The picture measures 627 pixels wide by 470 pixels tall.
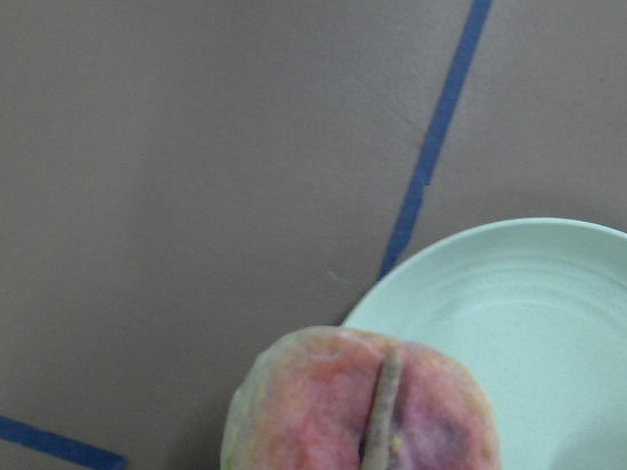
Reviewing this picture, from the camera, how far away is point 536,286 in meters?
0.26

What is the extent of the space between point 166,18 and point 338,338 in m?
0.20

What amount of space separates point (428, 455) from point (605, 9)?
0.27 meters

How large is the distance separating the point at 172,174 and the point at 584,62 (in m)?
0.23

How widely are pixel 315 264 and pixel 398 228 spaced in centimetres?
4.6

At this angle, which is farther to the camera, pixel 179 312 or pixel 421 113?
pixel 421 113

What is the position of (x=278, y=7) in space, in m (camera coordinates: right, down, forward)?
(-0.019, -0.120, 0.278)

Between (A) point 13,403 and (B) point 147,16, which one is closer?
(A) point 13,403

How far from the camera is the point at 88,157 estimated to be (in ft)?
0.86

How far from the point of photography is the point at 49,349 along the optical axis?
0.821 feet

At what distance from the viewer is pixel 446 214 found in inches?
10.68

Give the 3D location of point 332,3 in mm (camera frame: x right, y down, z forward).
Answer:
(10, -123, 280)

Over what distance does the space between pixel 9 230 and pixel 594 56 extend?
31.7 cm

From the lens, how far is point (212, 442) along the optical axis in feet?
0.82

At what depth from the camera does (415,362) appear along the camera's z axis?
149mm

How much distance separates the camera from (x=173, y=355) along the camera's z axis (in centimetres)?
25.4

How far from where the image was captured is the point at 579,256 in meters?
0.26

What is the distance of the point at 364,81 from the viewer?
10.89 inches

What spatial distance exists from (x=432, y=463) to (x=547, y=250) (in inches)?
6.11

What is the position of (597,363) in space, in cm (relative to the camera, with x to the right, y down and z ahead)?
(14.2, 6.4, 26.3)
